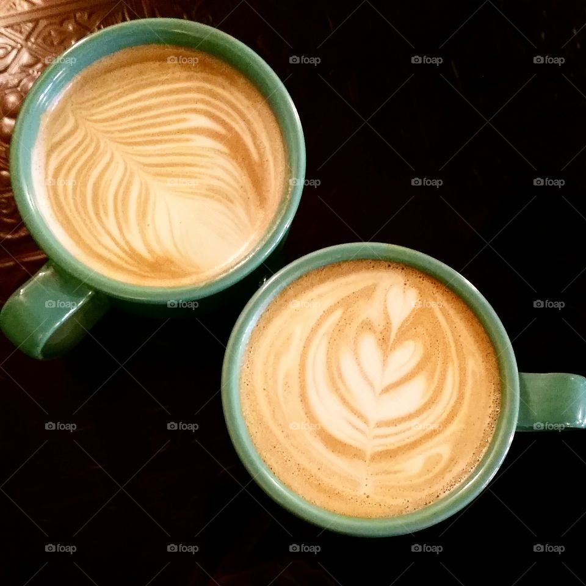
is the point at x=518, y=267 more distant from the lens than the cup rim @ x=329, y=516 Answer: yes
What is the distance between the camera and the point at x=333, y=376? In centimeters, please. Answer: 29.7 centimeters
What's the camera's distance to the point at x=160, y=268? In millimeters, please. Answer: 309 millimeters
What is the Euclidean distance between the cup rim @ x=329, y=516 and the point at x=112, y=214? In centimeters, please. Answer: 12.4 centimeters
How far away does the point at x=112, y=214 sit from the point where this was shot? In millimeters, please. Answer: 312 millimeters
